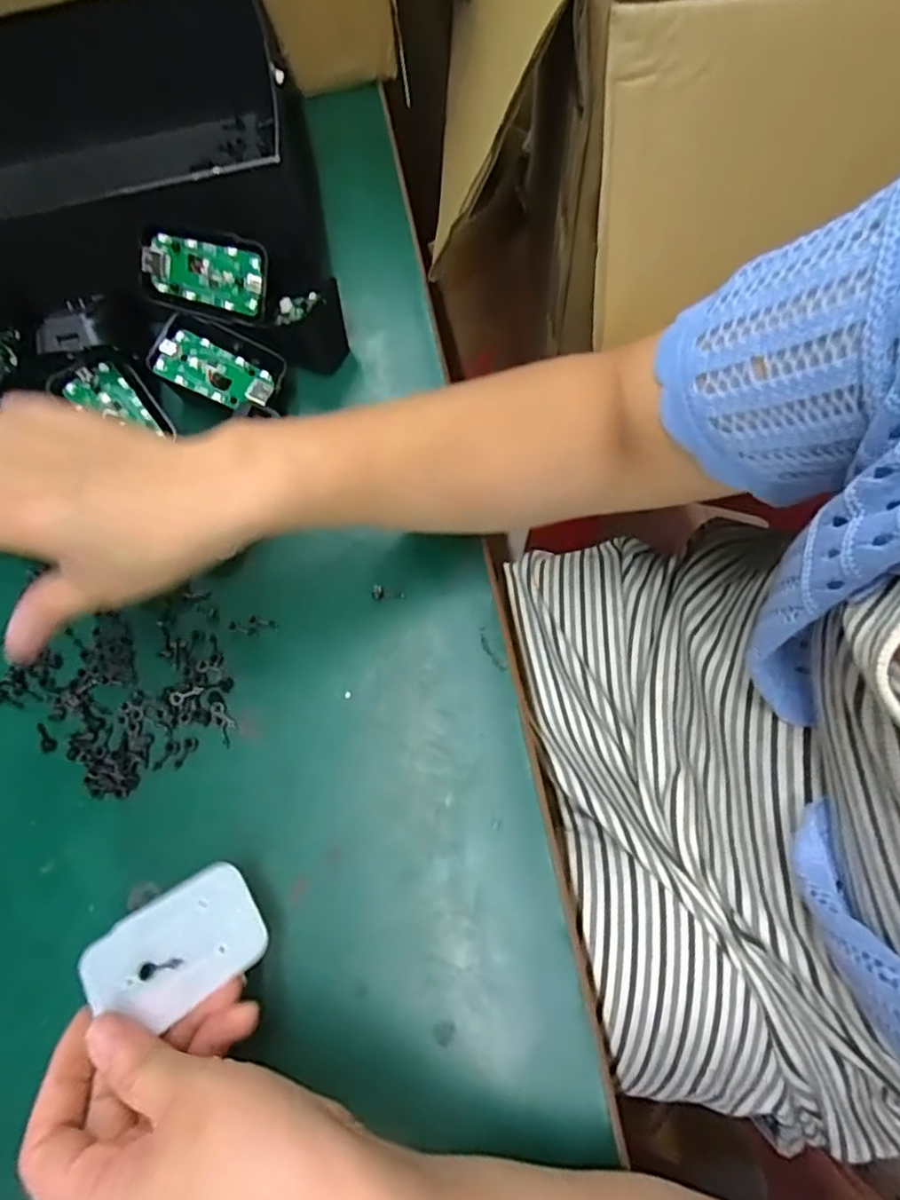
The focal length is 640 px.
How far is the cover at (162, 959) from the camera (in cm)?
26.3
